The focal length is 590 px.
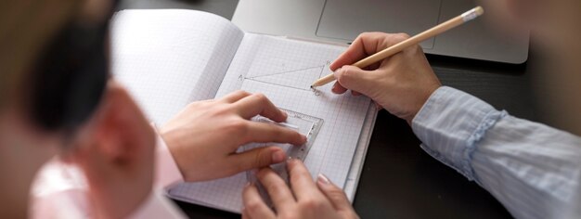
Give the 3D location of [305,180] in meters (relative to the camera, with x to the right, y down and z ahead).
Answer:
(0.02, 0.08, 0.70)

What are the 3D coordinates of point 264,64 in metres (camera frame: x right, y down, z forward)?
(-0.04, -0.07, 0.88)

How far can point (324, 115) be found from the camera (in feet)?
2.65

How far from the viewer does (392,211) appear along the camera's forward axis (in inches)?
27.9

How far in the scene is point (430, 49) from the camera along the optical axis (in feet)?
2.87

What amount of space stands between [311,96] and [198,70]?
170 millimetres

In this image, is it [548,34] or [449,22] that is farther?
[548,34]

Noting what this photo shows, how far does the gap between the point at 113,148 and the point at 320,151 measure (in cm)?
36

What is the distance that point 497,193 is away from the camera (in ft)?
2.31

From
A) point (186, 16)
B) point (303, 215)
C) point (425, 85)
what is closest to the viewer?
point (303, 215)

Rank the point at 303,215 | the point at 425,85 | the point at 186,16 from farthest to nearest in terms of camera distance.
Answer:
the point at 186,16, the point at 425,85, the point at 303,215

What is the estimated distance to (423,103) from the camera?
773 mm

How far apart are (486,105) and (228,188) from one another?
0.34m

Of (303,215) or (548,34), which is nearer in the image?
(303,215)

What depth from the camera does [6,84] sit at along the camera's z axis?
321 mm

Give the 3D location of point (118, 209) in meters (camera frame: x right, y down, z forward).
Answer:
(-0.14, 0.08, 0.50)

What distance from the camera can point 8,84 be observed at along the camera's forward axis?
1.06ft

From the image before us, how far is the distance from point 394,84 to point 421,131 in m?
0.07

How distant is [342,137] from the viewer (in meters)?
0.78

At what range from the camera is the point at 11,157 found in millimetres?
357

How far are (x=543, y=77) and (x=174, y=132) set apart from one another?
1.70ft

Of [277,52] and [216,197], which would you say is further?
[277,52]

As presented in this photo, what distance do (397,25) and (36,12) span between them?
664 millimetres
